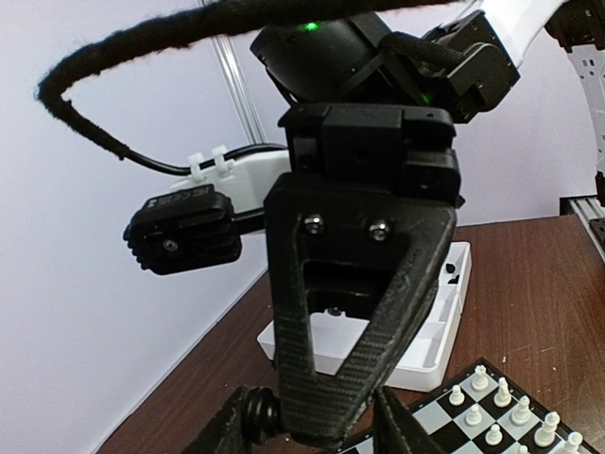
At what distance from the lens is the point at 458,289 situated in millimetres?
402

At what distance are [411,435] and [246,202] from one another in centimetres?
11.8

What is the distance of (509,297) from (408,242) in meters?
0.407

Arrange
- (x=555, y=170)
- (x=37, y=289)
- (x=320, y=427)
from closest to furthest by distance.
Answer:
1. (x=320, y=427)
2. (x=37, y=289)
3. (x=555, y=170)

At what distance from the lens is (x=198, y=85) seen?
673mm

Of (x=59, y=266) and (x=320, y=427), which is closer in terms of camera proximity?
(x=320, y=427)

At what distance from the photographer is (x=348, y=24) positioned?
149mm

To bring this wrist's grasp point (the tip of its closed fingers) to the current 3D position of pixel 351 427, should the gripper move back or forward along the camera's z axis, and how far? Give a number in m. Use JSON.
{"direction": "back", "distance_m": 0.019}

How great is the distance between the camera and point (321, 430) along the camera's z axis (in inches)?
2.88

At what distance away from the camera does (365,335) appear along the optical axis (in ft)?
0.273

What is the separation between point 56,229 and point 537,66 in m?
0.921

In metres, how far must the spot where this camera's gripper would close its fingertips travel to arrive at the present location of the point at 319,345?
0.380

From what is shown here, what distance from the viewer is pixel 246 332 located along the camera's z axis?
1.810 ft

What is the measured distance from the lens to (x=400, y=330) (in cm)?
8.2

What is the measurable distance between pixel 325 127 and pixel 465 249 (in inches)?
18.55

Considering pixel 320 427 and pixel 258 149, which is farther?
pixel 258 149

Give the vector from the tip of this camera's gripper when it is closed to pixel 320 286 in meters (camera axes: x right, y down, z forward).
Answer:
(0.003, -0.034, 0.025)

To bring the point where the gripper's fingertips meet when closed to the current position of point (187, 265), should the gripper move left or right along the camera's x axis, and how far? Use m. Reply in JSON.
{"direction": "left", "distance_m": 0.062}

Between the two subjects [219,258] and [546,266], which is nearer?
[219,258]

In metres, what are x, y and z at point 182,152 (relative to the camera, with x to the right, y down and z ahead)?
(-0.273, -0.178, 0.627)

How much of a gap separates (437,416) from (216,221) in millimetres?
288

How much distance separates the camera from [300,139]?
0.373 ft

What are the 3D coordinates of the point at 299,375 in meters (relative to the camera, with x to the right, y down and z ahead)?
(-0.003, 0.038, 0.082)

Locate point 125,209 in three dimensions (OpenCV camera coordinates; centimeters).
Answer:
(-33.3, -4.8, 50.4)

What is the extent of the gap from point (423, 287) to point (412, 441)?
0.043m

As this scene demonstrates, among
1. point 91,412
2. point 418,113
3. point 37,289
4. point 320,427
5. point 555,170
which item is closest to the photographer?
point 320,427

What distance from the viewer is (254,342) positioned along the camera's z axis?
51.7 cm
